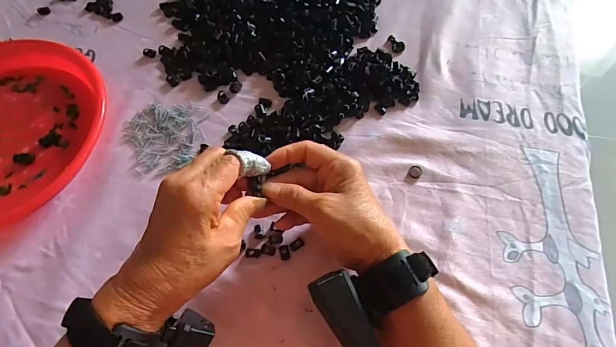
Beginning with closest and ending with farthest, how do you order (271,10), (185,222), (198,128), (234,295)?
(185,222)
(234,295)
(198,128)
(271,10)

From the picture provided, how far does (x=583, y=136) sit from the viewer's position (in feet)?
1.326

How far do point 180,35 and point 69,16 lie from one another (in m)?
0.173

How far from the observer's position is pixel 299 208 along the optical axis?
0.314 m

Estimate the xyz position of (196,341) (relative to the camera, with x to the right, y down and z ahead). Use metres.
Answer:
(-0.086, 0.129, 0.285)

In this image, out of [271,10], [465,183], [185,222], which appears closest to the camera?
[185,222]

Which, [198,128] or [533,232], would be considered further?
[198,128]

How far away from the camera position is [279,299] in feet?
1.115

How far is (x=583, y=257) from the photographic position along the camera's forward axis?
345 mm

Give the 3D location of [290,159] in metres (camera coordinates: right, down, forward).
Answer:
(-0.015, -0.012, 0.334)

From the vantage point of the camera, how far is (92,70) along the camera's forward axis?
1.423 feet

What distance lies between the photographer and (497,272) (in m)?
0.345

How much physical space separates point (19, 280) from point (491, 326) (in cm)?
44.5

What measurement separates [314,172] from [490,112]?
0.226 meters

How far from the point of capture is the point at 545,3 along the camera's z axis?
1.622 feet

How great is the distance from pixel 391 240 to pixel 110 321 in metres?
0.209

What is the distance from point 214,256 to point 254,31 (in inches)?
12.33

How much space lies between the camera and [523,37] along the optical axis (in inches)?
18.53

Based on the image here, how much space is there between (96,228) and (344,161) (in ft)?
0.864

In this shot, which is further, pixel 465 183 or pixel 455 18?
pixel 455 18

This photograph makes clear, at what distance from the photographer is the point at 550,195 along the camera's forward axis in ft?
1.232

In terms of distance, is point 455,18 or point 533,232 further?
point 455,18

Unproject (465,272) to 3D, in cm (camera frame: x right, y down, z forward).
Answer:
(15.0, 9.3, 34.9)
